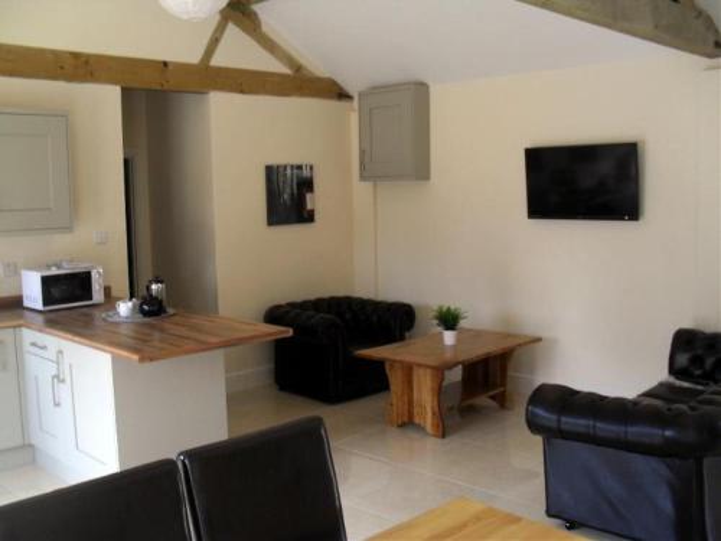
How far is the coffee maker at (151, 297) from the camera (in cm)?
462.5
